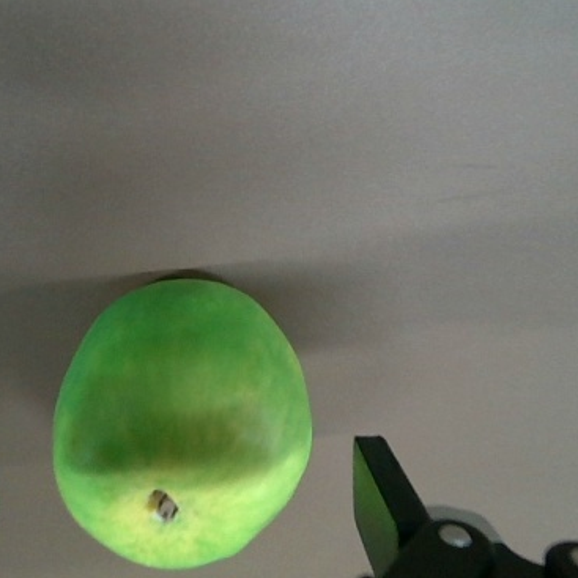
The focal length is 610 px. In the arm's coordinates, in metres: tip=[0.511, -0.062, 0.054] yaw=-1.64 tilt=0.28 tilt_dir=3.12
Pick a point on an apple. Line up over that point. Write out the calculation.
Apple: at (181, 424)
Where the gripper would land: (174, 449)
Offset right in the picture ≈ 0.001 m
Offset up in the picture ≈ 0.008 m
Picture right, in the arm's axes = (cos(yaw), sin(yaw)) = (cos(-1.64), sin(-1.64)) = (-0.069, -0.998)
Picture up, in the arm's axes = (-sin(yaw), cos(yaw)) = (0.998, -0.069)
Move = offset right × picture right + offset up × picture up = 0.001 × (-0.069, -0.998) + 0.008 × (0.998, -0.069) = (0.008, -0.002) m
Target = tip + move = (0.511, -0.062) + (0.008, -0.002) = (0.519, -0.064) m
Length of the move = √(0.008² + (-0.002)²) = 0.008 m
Already lined up (within 0.02 m)? 0.008 < 0.02, so yes
